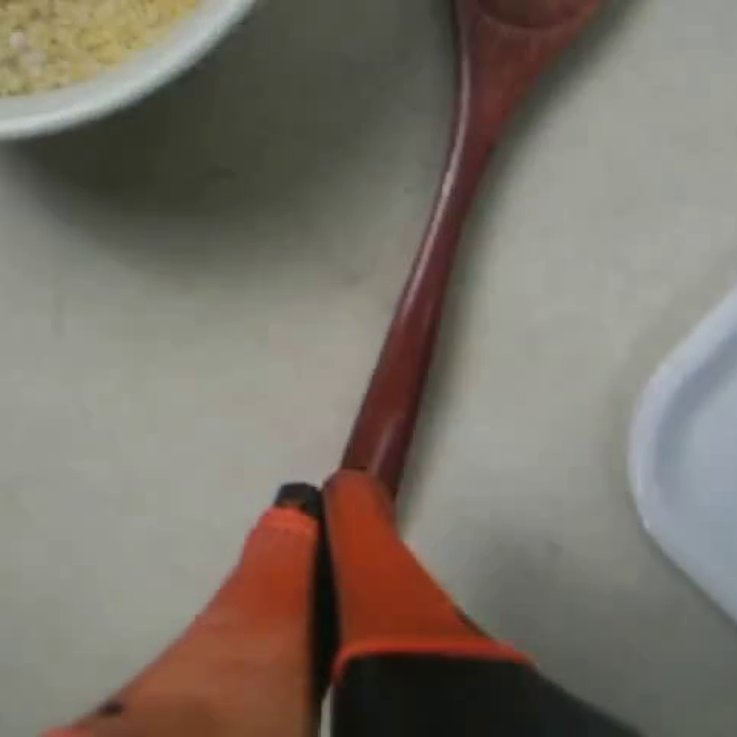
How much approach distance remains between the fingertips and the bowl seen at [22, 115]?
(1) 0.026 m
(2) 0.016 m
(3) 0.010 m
(1)
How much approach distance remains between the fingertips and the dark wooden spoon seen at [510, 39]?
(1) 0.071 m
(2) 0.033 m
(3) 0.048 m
(1)
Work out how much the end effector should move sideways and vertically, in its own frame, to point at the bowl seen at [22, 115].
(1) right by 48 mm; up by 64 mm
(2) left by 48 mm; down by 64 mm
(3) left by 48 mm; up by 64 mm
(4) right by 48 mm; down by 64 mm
(3)
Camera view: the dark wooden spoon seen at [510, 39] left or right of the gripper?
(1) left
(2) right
(2)
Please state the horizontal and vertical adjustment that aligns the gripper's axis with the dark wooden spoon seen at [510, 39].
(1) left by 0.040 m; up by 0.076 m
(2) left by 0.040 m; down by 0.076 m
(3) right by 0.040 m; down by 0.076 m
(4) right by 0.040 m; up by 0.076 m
(4)
